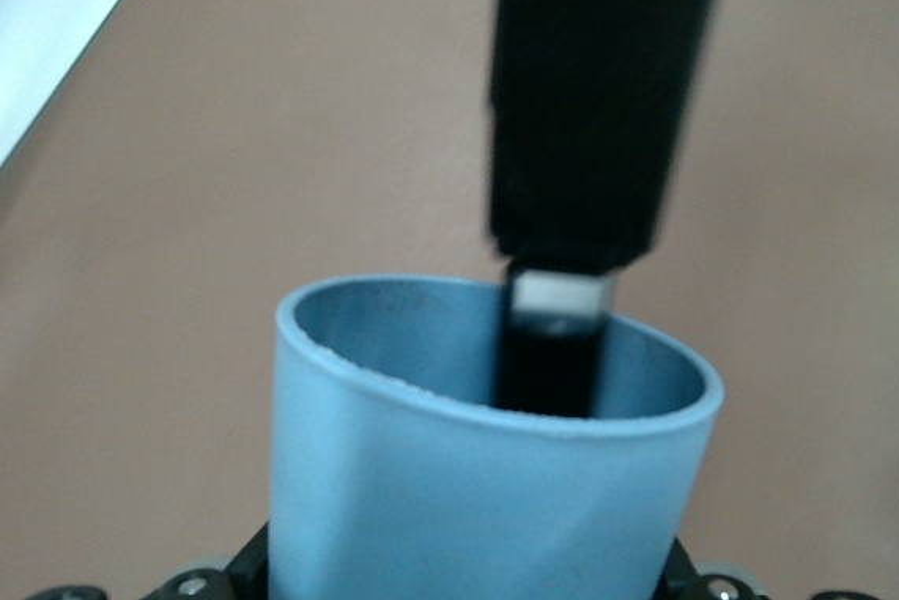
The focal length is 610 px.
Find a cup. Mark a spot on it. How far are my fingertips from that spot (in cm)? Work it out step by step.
Where the fingertips would meet: at (470, 535), depth ≈ 16.4 cm
Cup: at (457, 534), depth ≈ 8.1 cm
Ahead = object depth - fingertip depth = 8.1 - 16.4 = -8.3 cm
Right of the fingertips ≈ 0.3 cm
Down from the fingertips ≈ -3.2 cm
Distance = √(ahead² + right² + down²) = √((-8.3)² + 0.3² + (-3.2)²) = 8.9 cm
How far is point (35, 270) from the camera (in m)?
0.553
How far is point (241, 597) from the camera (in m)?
0.115
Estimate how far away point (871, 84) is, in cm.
69.8
